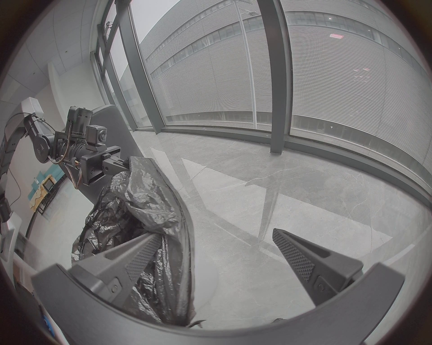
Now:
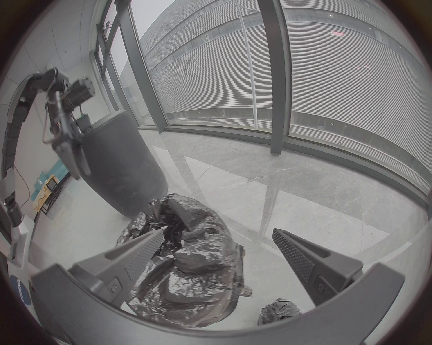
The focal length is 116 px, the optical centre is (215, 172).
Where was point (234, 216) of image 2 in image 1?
[229, 221]
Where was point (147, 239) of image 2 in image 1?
on the gripper
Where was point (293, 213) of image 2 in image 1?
[296, 218]
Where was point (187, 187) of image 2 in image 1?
[180, 189]
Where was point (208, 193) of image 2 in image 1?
[202, 195]
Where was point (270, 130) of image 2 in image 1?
[269, 129]
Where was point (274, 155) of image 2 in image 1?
[274, 155]
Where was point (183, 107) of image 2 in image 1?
[180, 108]
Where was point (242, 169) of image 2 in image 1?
[240, 170]
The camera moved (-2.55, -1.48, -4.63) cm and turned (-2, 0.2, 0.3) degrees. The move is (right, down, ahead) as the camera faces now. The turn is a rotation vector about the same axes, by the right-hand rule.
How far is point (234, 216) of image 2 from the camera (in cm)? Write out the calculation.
In image 1: (229, 221)
Lens distortion: small
With the camera's turn undone = (229, 221) rotated by (2, -0.2, -0.3) degrees = (229, 216)
Disparity in x = 229 − 234 = -5 px, too small to triangulate
Depth ≈ 42.0 cm
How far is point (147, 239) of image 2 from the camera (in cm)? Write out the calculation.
In image 1: it moves with the camera, so can't triangulate
Depth ≈ 6.9 cm
